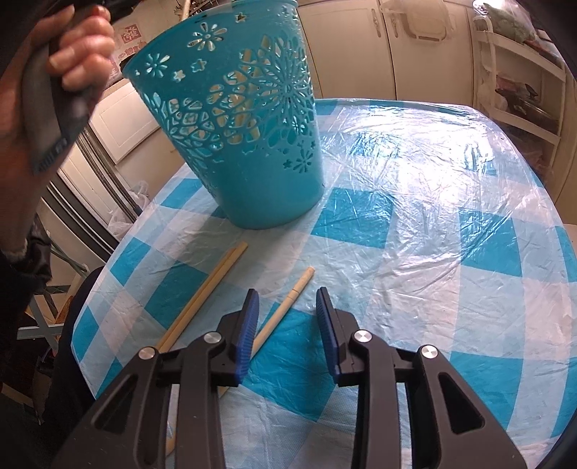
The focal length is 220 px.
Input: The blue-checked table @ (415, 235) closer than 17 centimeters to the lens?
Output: yes
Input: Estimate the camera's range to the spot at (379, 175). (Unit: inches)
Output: 7.2 inches
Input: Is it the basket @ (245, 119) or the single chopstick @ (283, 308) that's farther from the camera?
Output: the single chopstick
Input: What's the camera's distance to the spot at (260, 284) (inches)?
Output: 5.8 inches
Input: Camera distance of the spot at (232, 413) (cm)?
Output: 9.5 centimeters
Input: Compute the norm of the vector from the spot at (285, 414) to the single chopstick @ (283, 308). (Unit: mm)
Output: 64 millimeters
